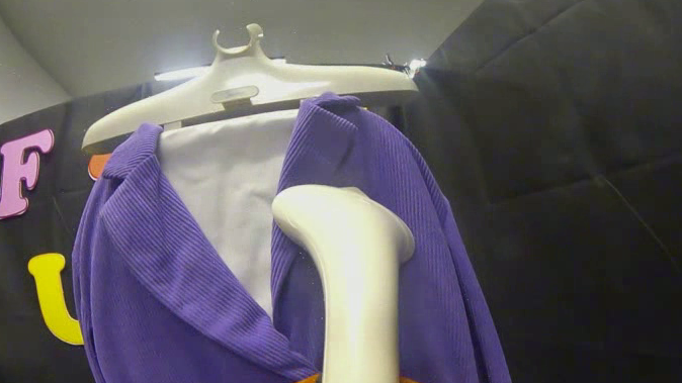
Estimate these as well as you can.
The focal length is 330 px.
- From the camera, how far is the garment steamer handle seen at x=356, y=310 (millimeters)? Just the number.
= 120
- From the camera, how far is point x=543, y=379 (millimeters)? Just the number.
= 527
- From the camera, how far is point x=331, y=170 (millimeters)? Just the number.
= 250
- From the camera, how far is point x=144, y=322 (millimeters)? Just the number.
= 209
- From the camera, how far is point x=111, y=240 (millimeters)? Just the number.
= 207
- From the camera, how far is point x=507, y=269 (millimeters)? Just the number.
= 705
